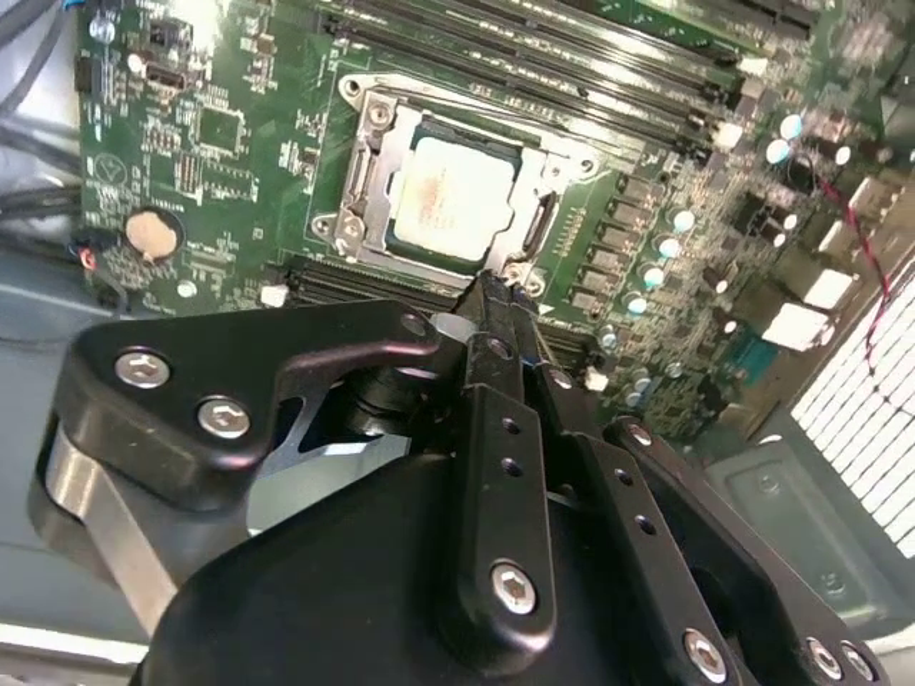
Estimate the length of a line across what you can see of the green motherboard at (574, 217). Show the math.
Physical span ≈ 31.9 cm
Edge pixels: (83, 217), (878, 217)
Span in the image = 878 − 83 = 795 px
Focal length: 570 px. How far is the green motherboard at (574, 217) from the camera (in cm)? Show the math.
Depth = focal length × physical span ÷ span in the image = 570 × 31.9 ÷ 795 = 22.9 cm
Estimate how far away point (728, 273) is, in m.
0.245
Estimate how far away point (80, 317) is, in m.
0.240
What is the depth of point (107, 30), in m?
0.195
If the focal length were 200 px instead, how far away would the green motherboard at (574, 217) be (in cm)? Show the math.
Depth = focal length × physical span ÷ span in the image = 200 × 31.9 ÷ 795 = 8.0 cm
